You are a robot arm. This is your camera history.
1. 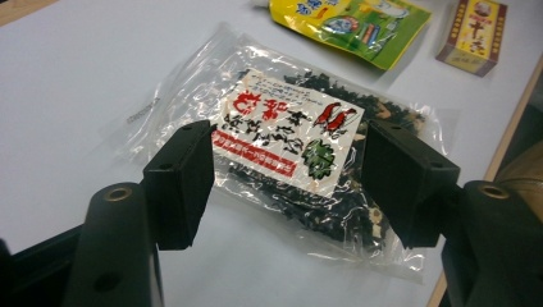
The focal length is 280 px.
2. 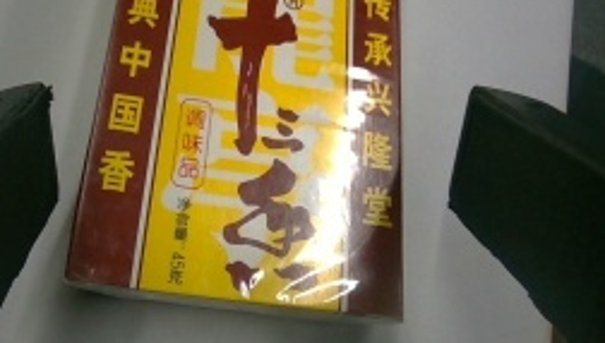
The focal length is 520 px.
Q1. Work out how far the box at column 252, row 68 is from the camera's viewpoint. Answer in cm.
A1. 10.0

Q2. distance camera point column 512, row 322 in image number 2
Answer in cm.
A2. 12.8

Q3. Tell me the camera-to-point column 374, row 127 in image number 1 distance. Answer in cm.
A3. 10.2

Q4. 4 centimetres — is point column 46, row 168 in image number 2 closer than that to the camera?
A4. nope

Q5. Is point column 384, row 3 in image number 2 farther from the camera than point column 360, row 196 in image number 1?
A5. nope

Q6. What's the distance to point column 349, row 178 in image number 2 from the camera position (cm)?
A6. 10.0

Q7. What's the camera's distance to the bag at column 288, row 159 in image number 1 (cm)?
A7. 23.3

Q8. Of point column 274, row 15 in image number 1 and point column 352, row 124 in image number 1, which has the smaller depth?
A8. point column 352, row 124 in image number 1

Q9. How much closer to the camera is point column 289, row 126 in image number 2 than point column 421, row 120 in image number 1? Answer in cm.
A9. 17.9

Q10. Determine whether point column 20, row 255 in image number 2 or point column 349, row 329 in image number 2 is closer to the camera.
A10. point column 20, row 255 in image number 2

